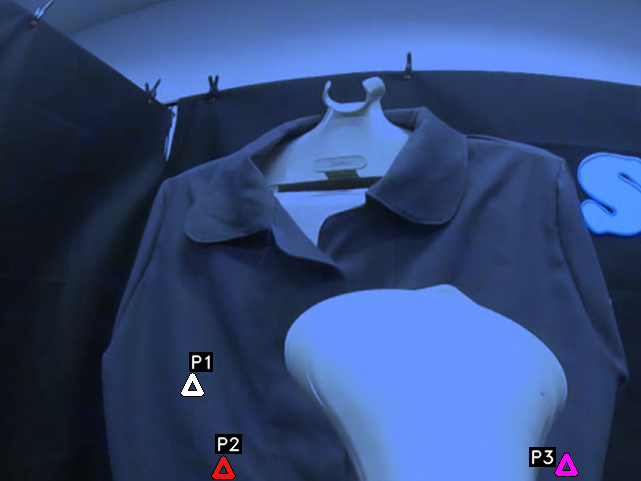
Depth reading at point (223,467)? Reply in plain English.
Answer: Point (223,467) lies at roughly 36.0 centimeters from the camera.
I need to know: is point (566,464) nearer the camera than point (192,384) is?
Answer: yes
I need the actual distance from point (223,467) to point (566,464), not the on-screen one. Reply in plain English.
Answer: As the crow flies, point (223,467) to point (566,464) is 28.9 centimeters.
